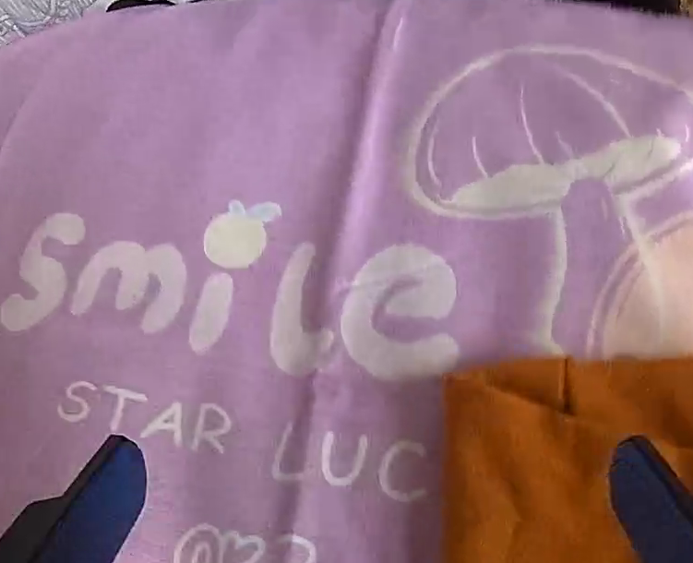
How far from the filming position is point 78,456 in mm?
220

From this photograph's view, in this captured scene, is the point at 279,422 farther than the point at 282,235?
No

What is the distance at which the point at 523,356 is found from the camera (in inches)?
8.62

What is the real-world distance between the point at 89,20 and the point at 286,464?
0.452 metres

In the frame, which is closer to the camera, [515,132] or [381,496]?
[381,496]

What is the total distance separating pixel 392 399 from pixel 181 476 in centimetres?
9.1

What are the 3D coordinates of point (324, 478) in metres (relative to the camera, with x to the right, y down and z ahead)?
(-0.009, 0.074, 0.206)

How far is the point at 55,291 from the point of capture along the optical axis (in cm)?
27.1

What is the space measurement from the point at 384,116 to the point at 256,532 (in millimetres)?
215

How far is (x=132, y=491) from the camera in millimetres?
104

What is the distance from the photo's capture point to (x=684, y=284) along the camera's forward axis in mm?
213

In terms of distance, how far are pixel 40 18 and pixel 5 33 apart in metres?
0.054

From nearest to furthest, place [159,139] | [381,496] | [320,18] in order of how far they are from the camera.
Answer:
[381,496]
[159,139]
[320,18]

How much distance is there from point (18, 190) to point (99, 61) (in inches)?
5.22

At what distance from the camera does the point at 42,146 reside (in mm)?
339

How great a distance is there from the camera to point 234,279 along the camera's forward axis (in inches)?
10.35

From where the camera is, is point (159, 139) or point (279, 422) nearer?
point (279, 422)

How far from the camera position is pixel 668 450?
0.167 metres

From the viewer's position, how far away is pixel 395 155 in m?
0.282

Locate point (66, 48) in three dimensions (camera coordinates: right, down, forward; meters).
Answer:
(-0.241, -0.198, 0.415)

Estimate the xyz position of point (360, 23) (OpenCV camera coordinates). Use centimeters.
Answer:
(0.8, -17.1, 35.0)

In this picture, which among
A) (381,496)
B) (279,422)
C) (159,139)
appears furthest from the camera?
(159,139)

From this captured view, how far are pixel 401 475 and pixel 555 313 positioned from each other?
92mm
